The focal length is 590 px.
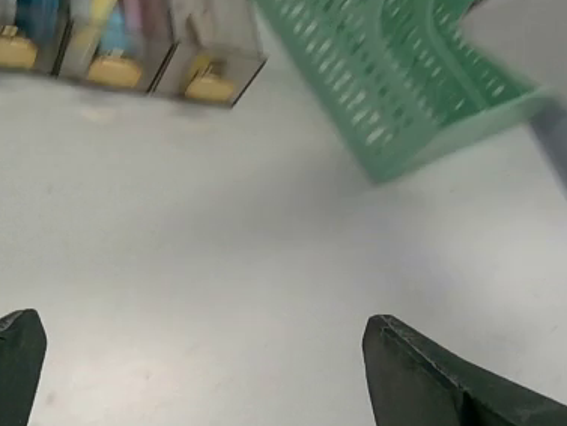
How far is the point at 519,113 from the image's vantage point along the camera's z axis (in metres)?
0.684

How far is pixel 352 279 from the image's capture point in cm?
51.6

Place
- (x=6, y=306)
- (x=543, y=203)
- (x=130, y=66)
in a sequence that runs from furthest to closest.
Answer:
(x=543, y=203)
(x=130, y=66)
(x=6, y=306)

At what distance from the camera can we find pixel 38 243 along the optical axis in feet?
1.278

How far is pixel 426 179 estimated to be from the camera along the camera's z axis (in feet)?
2.070

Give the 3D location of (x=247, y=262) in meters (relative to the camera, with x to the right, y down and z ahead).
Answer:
(-0.029, 0.040, 0.467)

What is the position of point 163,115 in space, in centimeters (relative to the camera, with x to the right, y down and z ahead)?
(-10.2, -8.2, 49.7)

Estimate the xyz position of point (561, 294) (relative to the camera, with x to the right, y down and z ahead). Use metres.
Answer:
(0.295, 0.088, 0.654)

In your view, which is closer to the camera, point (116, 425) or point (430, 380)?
point (430, 380)

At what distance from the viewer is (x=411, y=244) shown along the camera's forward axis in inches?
22.58

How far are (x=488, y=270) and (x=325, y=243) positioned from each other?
0.639 feet

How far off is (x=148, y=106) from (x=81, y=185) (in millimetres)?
102

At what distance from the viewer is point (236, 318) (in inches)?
17.32

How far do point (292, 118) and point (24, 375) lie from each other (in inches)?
18.31

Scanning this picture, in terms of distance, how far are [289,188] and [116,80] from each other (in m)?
0.174

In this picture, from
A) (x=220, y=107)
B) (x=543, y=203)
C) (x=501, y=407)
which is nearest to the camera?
(x=501, y=407)

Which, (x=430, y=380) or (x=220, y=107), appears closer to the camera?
(x=430, y=380)

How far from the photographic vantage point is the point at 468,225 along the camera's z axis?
0.630 m

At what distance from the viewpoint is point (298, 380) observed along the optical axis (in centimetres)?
44.3

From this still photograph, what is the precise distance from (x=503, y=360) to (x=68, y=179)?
0.427 meters

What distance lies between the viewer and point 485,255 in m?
0.621

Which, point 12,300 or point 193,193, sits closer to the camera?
point 12,300

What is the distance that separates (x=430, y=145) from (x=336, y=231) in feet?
0.374
